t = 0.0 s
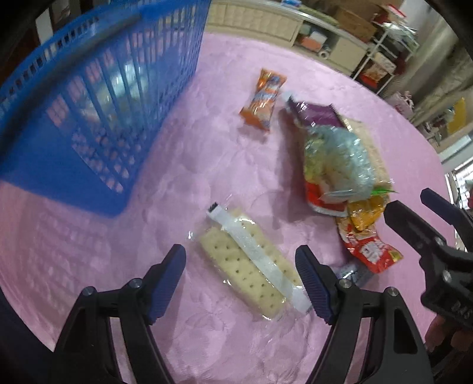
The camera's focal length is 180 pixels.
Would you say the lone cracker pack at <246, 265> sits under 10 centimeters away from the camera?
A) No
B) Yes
A
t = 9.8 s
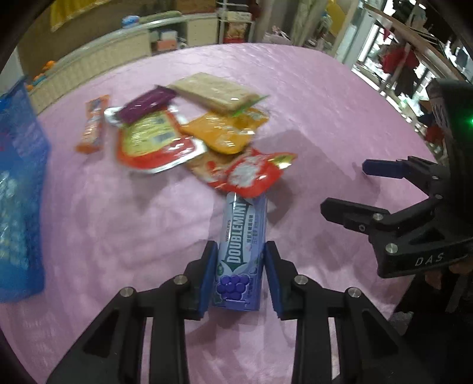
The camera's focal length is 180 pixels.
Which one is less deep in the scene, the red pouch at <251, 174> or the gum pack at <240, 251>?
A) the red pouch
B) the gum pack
B
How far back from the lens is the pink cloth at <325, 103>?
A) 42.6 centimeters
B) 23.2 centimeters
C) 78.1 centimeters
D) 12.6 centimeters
B
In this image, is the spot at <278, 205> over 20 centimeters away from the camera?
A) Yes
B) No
B
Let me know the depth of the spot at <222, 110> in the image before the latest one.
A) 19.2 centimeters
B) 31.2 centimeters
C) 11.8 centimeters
A
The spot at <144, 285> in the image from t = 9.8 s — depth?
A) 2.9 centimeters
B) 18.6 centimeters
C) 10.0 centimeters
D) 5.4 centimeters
C
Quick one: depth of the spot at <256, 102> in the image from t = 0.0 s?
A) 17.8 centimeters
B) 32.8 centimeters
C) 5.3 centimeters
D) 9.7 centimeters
A
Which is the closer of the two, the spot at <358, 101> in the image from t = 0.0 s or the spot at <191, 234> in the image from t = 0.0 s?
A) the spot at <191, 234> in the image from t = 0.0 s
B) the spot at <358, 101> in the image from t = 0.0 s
A
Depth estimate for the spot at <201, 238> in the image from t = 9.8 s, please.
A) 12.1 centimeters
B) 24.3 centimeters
A
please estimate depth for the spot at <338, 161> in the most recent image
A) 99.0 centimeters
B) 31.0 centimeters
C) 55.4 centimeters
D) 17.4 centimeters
D
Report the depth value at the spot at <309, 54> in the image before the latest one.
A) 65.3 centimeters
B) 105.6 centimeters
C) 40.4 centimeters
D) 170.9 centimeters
B
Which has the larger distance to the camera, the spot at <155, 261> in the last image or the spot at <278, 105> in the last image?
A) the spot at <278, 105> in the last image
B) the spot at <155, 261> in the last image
A
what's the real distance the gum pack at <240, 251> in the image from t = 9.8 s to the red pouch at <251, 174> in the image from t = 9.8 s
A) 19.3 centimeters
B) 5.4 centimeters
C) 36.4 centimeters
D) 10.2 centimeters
B
